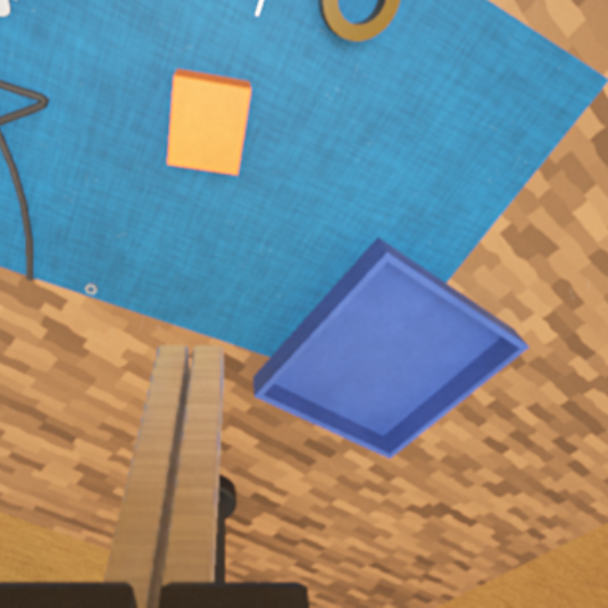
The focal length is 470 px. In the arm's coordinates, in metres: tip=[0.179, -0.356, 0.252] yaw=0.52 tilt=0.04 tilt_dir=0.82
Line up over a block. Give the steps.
Block: at (207, 121)
Spot straight below the gripper: (214, 100)
Gap right in the image ≈ -0.006 m
Gap up in the image ≈ -0.014 m
Image right, in the arm's axes = (cos(yaw), sin(yaw)) = (cos(0.52), sin(0.52)) = (0.868, 0.497)
Image up, in the arm's axes = (-sin(yaw), cos(yaw)) = (-0.497, 0.868)
Move = gap right * image right + gap up * image up = -0.006 * (0.868, 0.497) + (-0.014) * (-0.497, 0.868) = (0.002, -0.015) m
Target = tip + move = (0.179, -0.356) + (0.002, -0.015) = (0.181, -0.371) m
Length of the move = sqrt(0.002^2 + (-0.015)^2) = 0.015 m
Lined up to begin with (within 0.02 m)? 0.015 < 0.02, so yes
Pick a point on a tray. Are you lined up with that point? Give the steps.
Tray: at (386, 353)
Spot straight below the gripper: (214, 100)
Gap right in the image ≈ 0.175 m
Gap up in the image ≈ -0.254 m
Image right, in the arm's axes = (cos(yaw), sin(yaw)) = (cos(0.52), sin(0.52)) = (0.868, 0.497)
Image up, in the arm's axes = (-sin(yaw), cos(yaw)) = (-0.497, 0.868)
Move = gap right * image right + gap up * image up = 0.175 * (0.868, 0.497) + (-0.254) * (-0.497, 0.868) = (0.278, -0.133) m
Target = tip + move = (0.179, -0.356) + (0.278, -0.133) = (0.457, -0.489) m
Length of the move = sqrt(0.278^2 + (-0.133)^2) = 0.308 m
Lined up (within 0.02 m)? 0.308 >= 0.02, so no
